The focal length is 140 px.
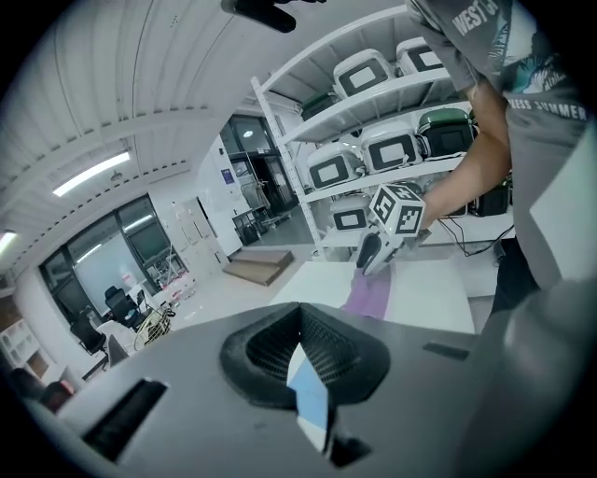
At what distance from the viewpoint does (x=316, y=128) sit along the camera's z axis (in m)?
0.761

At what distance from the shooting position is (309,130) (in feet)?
2.331

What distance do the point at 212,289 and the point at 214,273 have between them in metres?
0.615

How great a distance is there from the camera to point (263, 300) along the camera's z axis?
1.745 metres

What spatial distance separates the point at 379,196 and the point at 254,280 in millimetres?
2229

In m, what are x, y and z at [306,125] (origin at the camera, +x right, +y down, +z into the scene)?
(0.032, -0.645, 0.684)

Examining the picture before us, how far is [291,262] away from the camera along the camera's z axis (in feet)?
7.831

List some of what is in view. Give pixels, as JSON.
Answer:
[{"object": "notebook", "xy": [308, 392]}]

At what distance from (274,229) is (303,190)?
3.006m

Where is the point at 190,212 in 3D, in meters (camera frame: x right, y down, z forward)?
(-2.389, -0.557, 2.594)

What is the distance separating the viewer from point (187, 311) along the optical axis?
1982mm

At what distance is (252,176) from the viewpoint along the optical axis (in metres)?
4.803

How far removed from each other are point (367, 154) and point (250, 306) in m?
1.990

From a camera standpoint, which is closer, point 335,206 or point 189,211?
point 335,206

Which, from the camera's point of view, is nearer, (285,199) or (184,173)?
(184,173)

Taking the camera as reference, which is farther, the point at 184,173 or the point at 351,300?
the point at 184,173

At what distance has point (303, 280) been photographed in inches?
21.60

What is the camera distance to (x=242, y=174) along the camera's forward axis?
449.5 centimetres
